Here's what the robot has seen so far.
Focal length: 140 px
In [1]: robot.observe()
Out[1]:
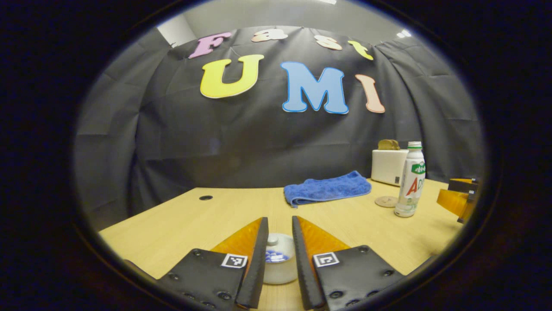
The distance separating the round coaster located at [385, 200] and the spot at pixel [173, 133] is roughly 966 mm.
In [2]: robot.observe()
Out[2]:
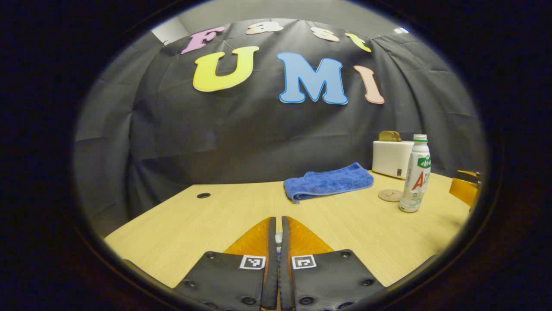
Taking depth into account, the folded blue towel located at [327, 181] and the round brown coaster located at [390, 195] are 240 mm apart.
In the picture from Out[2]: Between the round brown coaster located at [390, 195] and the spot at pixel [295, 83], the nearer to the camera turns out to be the round brown coaster located at [390, 195].
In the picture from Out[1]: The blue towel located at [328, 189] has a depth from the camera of 480 mm.
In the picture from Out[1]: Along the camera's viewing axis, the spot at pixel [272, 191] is 576 mm out.
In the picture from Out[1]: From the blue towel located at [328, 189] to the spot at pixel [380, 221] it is 256 mm.
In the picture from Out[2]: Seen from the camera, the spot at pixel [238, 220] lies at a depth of 313 mm.
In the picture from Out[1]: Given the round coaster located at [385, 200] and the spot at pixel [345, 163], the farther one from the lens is the spot at pixel [345, 163].
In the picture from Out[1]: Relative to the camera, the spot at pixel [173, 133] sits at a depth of 559 mm.
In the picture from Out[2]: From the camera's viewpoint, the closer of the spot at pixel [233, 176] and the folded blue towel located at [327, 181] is the folded blue towel located at [327, 181].
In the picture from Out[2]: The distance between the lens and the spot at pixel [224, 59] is 500 mm.
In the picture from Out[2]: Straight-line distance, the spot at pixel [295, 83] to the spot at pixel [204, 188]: 683 mm.
